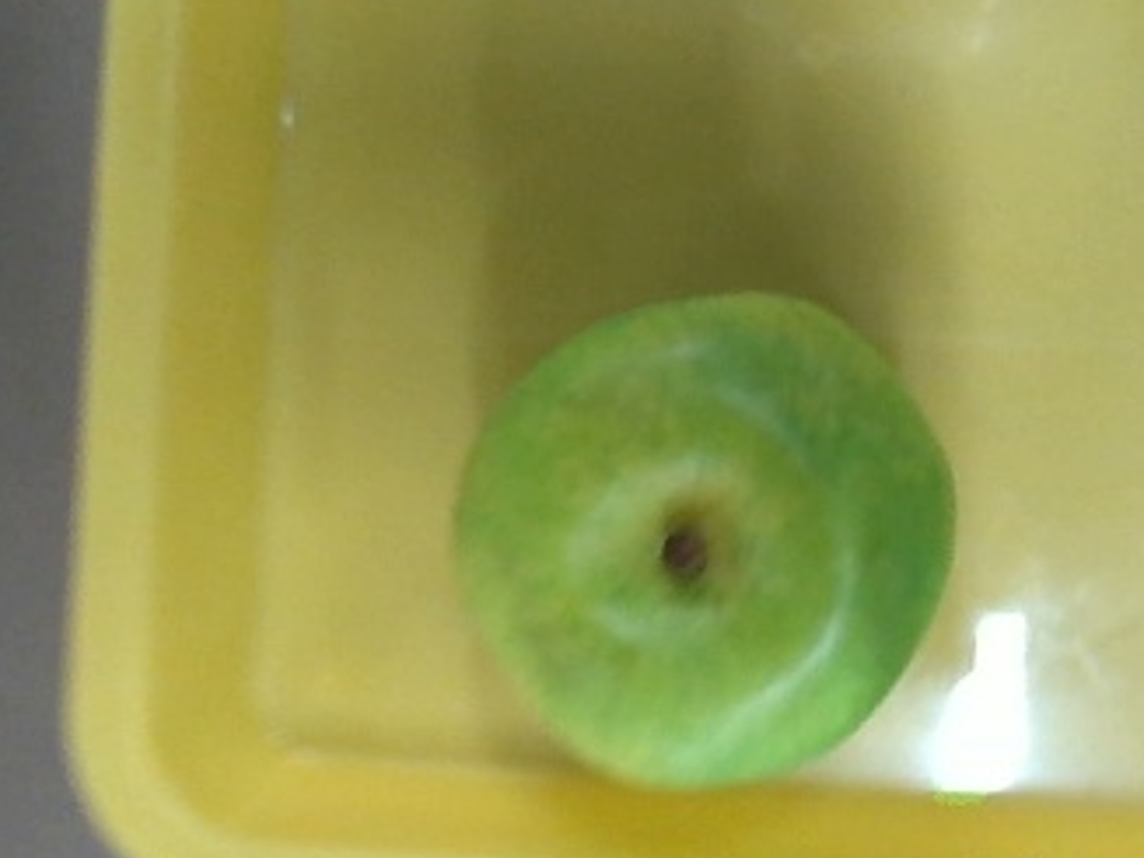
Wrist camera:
(1) What does the green apple measure across?
1. 4 cm
2. 1 cm
3. 2 cm
4. 7 cm
Solution: 4
(2) Quick one: depth of the green apple?
1. 9 cm
2. 41 cm
3. 4 cm
4. 19 cm
Solution: 4
